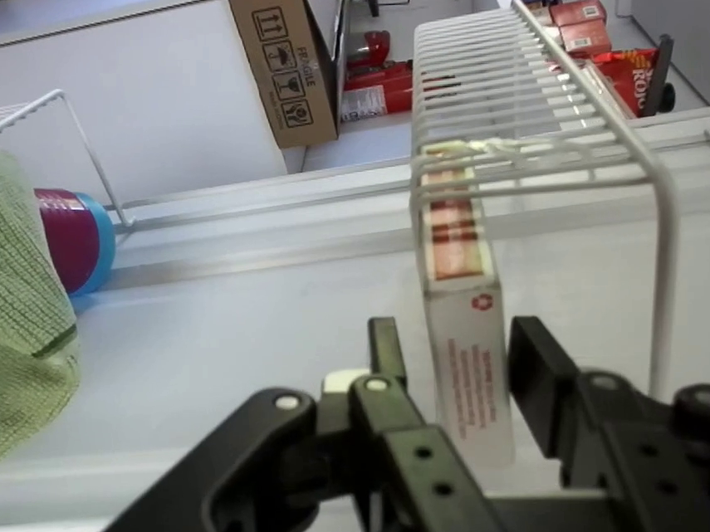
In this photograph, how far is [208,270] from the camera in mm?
409

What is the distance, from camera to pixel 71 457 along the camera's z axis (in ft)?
0.949

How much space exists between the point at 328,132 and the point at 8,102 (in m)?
0.535

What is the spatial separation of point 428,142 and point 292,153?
90.1cm

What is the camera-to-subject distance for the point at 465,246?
16.3cm

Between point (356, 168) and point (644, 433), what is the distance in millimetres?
397

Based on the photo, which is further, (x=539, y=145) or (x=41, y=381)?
(x=41, y=381)

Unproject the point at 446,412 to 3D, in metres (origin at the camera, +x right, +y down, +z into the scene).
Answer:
(0.027, 0.043, 0.177)

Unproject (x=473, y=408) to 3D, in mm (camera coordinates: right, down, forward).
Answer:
(34, 41, 175)

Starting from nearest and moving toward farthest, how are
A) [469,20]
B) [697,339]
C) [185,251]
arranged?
[697,339], [469,20], [185,251]

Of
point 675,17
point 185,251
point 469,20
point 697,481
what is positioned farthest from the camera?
point 675,17

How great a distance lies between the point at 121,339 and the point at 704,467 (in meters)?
0.325

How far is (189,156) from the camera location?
1.051 metres

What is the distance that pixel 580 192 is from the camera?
15.97 inches

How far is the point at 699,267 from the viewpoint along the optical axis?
321 millimetres

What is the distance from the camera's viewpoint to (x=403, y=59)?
152.0 cm

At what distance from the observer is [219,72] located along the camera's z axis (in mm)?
949

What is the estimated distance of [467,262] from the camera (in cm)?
15.9

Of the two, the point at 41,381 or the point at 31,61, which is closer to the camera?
the point at 41,381

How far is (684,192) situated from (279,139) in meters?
0.740

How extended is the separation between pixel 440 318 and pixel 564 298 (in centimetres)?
18.3

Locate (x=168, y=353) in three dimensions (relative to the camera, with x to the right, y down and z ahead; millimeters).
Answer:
(-106, 50, 344)

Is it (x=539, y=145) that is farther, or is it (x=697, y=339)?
(x=697, y=339)
